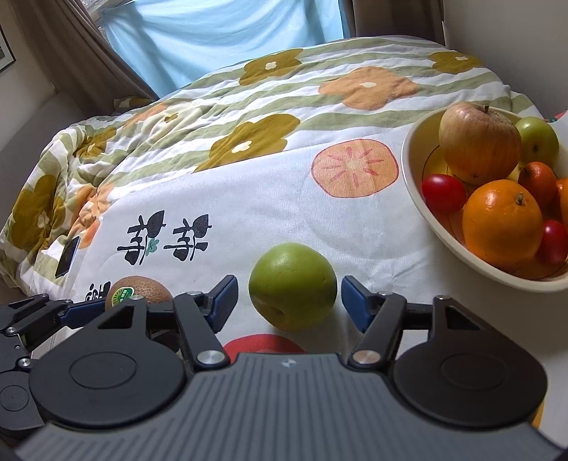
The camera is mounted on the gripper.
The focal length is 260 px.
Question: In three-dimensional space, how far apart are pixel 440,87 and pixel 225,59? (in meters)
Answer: About 1.168 meters.

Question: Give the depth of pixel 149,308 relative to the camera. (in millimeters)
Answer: About 82 millimeters.

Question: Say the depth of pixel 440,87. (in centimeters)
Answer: About 60.9 centimeters.

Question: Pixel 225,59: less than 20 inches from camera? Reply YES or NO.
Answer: NO.

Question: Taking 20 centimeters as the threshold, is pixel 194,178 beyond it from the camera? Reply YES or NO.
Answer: YES.

